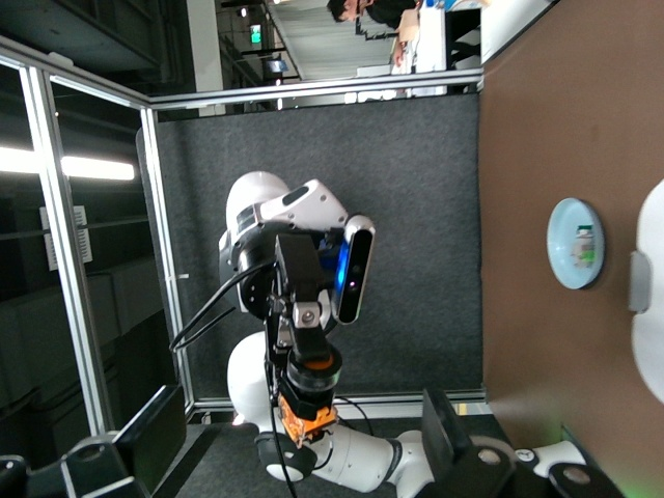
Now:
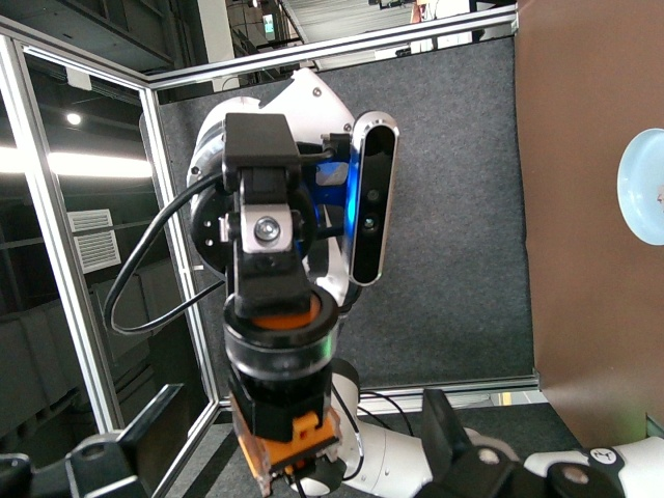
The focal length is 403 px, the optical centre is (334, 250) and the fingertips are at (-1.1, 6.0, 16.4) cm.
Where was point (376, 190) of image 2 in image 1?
[358, 265]
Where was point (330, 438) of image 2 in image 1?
[332, 421]
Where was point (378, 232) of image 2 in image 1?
[357, 290]
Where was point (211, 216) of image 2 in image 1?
[255, 284]
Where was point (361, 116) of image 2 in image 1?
[351, 217]
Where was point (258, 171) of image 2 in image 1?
[303, 283]
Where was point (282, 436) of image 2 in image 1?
[311, 418]
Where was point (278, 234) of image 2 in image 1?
[313, 318]
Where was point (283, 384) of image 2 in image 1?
[315, 393]
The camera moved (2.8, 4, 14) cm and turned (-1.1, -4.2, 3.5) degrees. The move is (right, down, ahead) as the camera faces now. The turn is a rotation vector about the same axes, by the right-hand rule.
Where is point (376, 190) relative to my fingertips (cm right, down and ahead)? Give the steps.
Match in image 1: (358, 265)
Lens distortion: small
Corrected for the turn = (358, 265) rotated by (1.1, 4.2, -3.5) degrees = (388, 255)
Parallax in y = 255 - 190 = 65 px
Pixels from centre = 255 - 250 = 5 px
Depth = (focal length * move down - pixels from centre * move ahead) / parallax = (403 * 4 - 5 * 14) / 65 = (1612 - 70) / 65 = 1542 / 65 = 23.7 cm
Right of the camera = (x - centre x) * depth / focal length = (376 - 334) * 23.7 / 403 = 2.5 cm
Down from the camera = (y - centre y) * depth / focal length = (190 - 250) * 23.7 / 403 = -3.5 cm
From the fingertips = (right, down, depth) - fingertips = (2.5, -3.5, 23.7) - (-1.1, 6.0, 16.4) = (3.6, -9.5, 7.3) cm
Is that point where the fingertips would close? no
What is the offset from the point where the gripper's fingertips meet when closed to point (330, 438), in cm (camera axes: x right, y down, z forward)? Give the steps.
Match in image 1: (332, 421)
Lens distortion: small
Corrected for the turn = (332, 421) rotated by (1.1, 4.2, -3.5) degrees = (372, 411)
Parallax in x = 372 - 330 = 42 px
Pixels from centre = 372 - 334 = 38 px
Depth = (focal length * move right - pixels from centre * move ahead) / parallax = (403 * 2.8 - 38 * 14) / 42 = (1128.4 - 532) / 42 = 596.4 / 42 = 14.2 cm
Right of the camera = (x - centre x) * depth / focal length = (330 - 334) * 14.2 / 403 = -0.1 cm
Down from the camera = (y - centre y) * depth / focal length = (438 - 250) * 14.2 / 403 = 6.6 cm
From the fingertips = (right, down, depth) - fingertips = (-0.1, 6.6, 14.2) - (-1.1, 6.0, 16.4) = (1.0, 0.6, -2.2) cm
Is that point where the fingertips would close? yes
